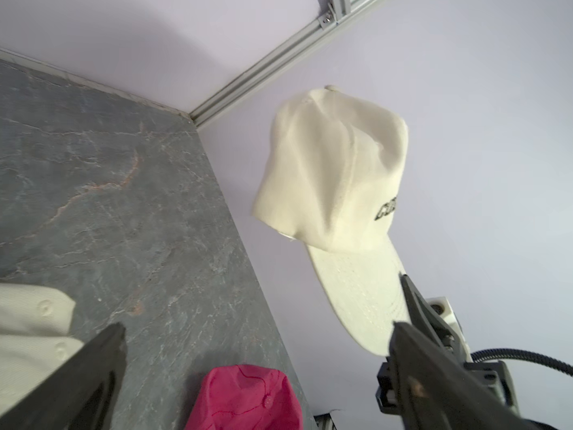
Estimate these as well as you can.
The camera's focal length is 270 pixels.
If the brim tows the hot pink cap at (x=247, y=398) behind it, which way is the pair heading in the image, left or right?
right
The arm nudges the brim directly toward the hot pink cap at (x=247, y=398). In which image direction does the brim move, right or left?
left
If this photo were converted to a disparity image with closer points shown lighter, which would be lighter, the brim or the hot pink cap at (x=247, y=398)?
the brim
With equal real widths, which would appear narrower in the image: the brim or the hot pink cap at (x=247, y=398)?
the hot pink cap
